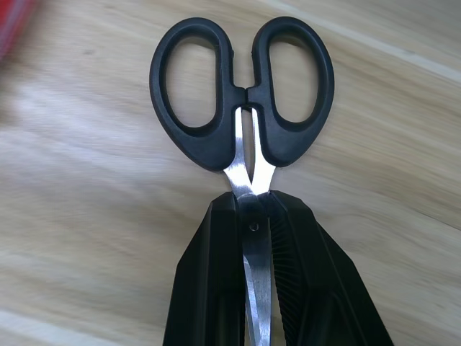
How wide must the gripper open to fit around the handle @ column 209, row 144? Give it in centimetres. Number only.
3.0
